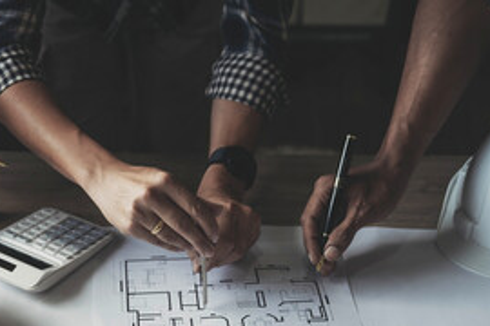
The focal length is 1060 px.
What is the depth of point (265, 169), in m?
1.302
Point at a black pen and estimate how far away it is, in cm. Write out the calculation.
Pixel: (336, 198)
Edges: (320, 270), (351, 134)
Span in the image = sqrt((351 - 320)**2 + (270 - 134)**2) = 139 px
True span ~ 14.7 cm
Depth = focal length * true span / span in the image = 1060 * 14.7 / 139 = 112.1 cm
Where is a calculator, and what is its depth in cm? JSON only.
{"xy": [39, 249], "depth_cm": 112.0}
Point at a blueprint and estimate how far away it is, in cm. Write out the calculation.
Pixel: (231, 308)
Edges: (97, 301), (354, 308)
Span in the image = sqrt((354 - 97)**2 + (308 - 301)**2) = 257 px
True span ~ 25.8 cm
Depth = focal length * true span / span in the image = 1060 * 25.8 / 257 = 106.4 cm
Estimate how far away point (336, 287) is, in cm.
109.1
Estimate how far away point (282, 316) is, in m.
1.049
